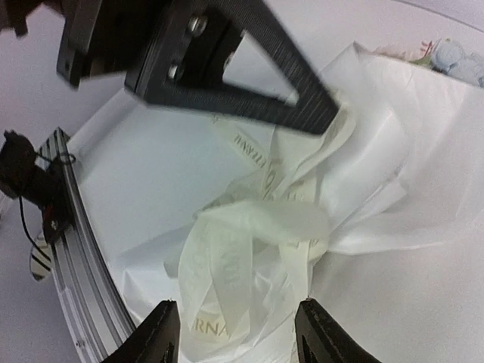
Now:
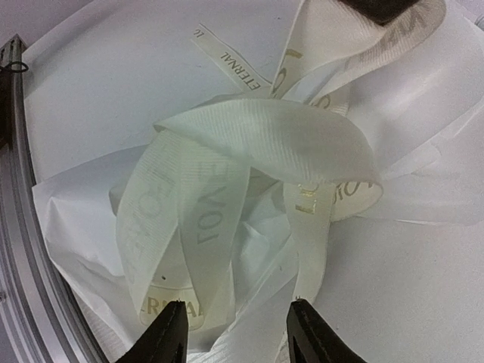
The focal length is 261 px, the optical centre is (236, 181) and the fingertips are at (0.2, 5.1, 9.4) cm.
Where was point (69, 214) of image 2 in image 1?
[139, 279]
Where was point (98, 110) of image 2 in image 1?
[143, 194]
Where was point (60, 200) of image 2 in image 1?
[131, 270]
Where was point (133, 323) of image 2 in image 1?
[186, 338]
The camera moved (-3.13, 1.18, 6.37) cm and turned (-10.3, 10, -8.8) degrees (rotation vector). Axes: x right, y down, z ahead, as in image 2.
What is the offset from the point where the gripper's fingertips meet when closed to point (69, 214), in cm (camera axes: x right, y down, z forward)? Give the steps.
Match in image 1: (139, 279)
Lens distortion: too large to triangulate
Depth ≈ 10.5 cm
Right of the camera ≈ -7.9 cm
Down from the camera ≈ 1.5 cm
Offset = (right, down, depth) - fingertips = (-7.9, 1.5, 10.5) - (0.2, 5.1, 9.4) = (-8.1, -3.6, 1.1) cm
Between the fingers? no
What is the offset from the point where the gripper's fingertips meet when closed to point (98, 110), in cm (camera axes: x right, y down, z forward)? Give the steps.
Match in image 1: (143, 194)
Lens distortion: too large to triangulate
Depth ≈ 24.3 cm
Right of the camera ≈ -14.6 cm
Down from the camera ≈ -7.5 cm
Offset = (right, down, depth) - fingertips = (-14.6, -7.5, 24.3) - (0.2, 5.1, 9.4) = (-14.8, -12.6, 14.9) cm
Between the fingers? no
